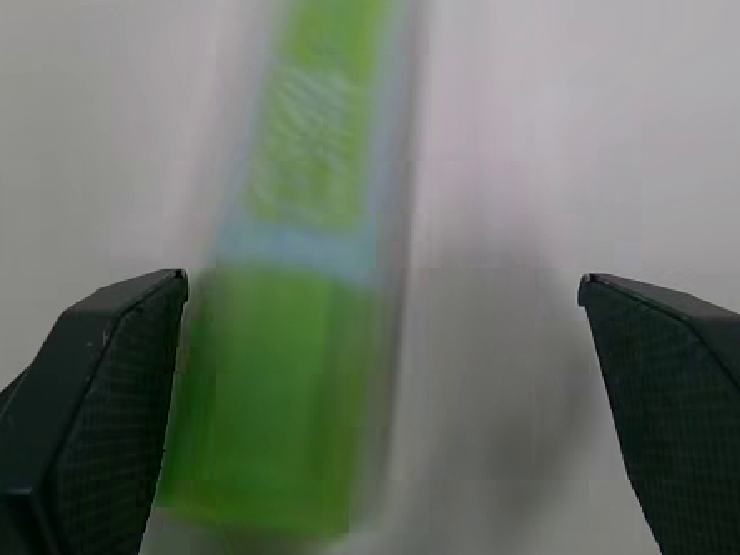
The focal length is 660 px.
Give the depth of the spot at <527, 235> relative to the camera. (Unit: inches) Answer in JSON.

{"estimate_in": 4.4}

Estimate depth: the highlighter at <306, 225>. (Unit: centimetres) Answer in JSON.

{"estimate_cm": 9.7}

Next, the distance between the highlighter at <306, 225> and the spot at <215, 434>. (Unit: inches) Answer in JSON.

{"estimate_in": 1.3}

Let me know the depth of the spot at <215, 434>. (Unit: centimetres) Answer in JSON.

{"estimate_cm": 8.5}

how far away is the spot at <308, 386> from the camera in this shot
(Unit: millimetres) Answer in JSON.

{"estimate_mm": 88}

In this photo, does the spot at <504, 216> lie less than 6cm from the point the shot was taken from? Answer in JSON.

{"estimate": false}

